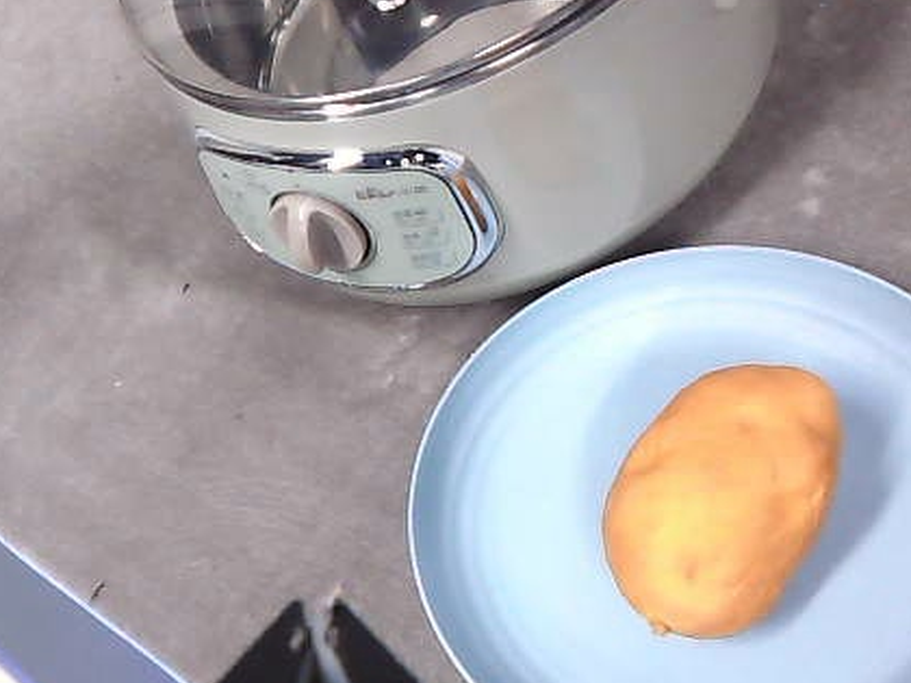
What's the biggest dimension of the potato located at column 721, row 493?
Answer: 9.2 centimetres
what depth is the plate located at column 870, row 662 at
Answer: 30.9 centimetres
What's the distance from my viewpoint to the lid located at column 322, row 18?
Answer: 46.6 centimetres
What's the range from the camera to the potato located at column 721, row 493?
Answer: 29.3 centimetres
